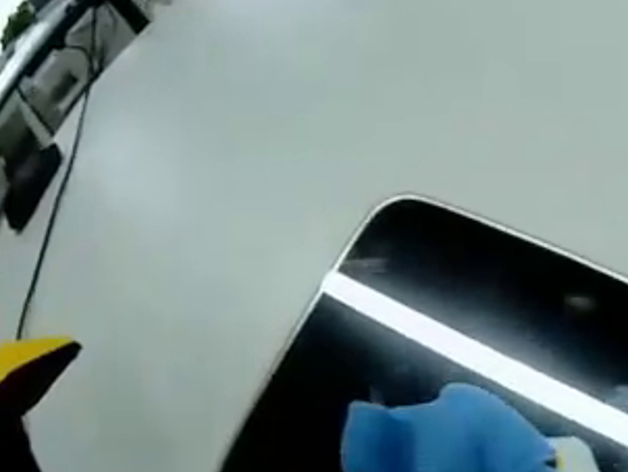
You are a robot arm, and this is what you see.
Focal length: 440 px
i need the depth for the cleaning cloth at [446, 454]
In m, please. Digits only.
0.096
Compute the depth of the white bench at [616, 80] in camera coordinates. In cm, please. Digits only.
17.2
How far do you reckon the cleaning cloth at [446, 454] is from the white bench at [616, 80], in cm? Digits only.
19.4
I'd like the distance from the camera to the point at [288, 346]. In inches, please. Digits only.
6.9
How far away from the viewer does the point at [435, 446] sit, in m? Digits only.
0.098
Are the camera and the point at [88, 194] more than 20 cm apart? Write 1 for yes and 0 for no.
1
